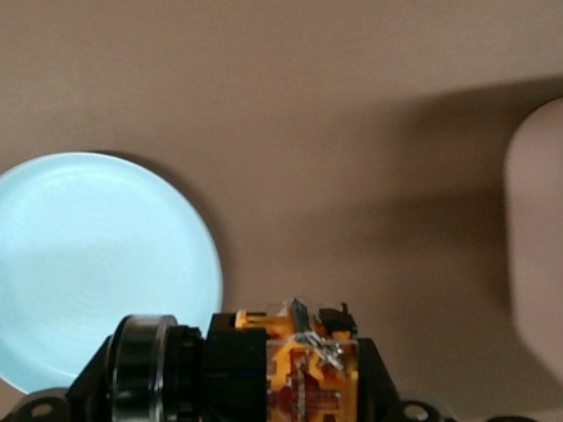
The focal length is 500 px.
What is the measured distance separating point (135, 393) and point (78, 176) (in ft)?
0.785

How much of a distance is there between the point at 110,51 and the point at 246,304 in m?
0.201

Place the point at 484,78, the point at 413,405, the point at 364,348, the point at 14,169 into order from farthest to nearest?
1. the point at 484,78
2. the point at 14,169
3. the point at 364,348
4. the point at 413,405

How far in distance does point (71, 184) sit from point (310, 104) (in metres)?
0.173

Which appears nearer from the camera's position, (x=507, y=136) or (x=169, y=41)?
(x=169, y=41)

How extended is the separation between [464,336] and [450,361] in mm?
22

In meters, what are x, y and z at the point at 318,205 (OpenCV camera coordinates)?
(0.026, -0.004, 0.357)

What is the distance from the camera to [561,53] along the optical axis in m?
0.346

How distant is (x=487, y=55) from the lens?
13.50 inches

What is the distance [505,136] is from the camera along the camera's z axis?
13.99 inches

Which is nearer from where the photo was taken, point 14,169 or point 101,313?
point 14,169

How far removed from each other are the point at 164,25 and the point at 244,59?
5.8cm

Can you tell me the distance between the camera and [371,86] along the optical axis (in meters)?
0.342

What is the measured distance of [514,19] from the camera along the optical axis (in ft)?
1.112

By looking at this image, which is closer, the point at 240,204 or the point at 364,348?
the point at 364,348

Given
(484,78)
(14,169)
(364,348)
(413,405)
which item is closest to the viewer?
(413,405)

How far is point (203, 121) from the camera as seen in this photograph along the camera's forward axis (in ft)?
1.114

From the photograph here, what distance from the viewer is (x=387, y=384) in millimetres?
130

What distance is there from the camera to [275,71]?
0.336 m

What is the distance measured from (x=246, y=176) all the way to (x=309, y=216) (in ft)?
0.174

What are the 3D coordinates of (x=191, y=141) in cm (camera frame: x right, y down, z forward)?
(-6.2, -4.8, 34.2)

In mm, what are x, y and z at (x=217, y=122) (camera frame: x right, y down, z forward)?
(-44, -61, 340)

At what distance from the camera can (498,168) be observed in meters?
0.360
